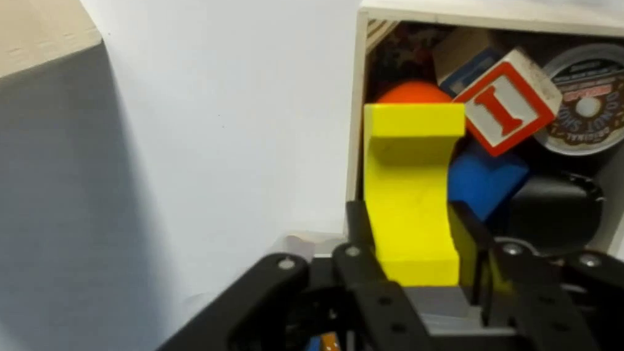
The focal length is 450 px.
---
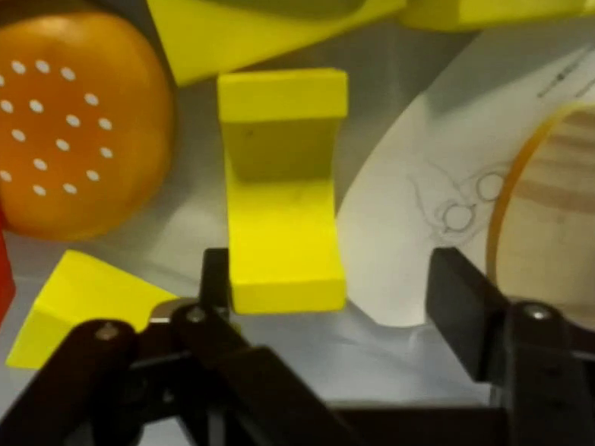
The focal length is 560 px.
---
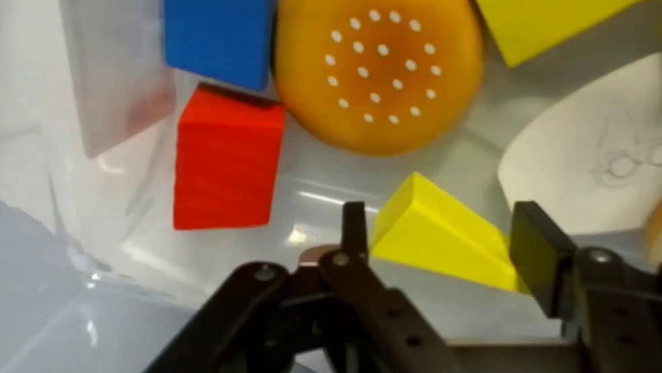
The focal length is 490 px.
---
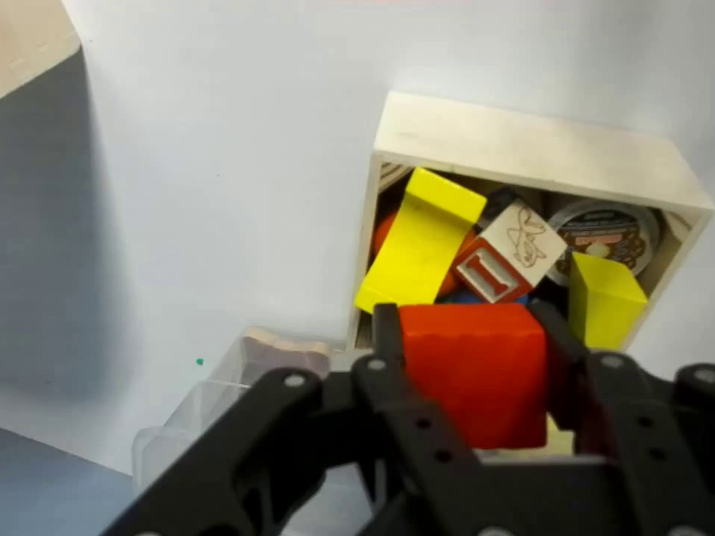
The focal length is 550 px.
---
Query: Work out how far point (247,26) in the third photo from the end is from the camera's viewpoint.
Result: Roughly 13.6 cm
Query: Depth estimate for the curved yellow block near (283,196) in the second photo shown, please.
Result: Roughly 15.5 cm
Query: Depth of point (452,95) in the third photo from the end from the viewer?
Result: Roughly 16.2 cm
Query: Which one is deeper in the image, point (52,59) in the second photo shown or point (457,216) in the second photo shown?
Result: Point (457,216) in the second photo shown
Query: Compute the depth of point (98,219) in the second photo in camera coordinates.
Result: Roughly 15.1 cm
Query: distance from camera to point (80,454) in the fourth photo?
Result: Roughly 51.0 cm
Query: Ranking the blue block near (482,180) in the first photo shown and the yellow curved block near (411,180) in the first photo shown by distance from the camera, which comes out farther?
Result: The blue block
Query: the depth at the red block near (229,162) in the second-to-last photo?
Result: Roughly 17.8 cm
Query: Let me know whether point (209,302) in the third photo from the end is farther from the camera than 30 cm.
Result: No
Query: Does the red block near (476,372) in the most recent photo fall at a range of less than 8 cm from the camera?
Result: No
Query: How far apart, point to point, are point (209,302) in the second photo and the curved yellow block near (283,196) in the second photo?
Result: Roughly 4.1 cm
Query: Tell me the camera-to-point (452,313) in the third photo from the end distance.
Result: Roughly 15.4 cm
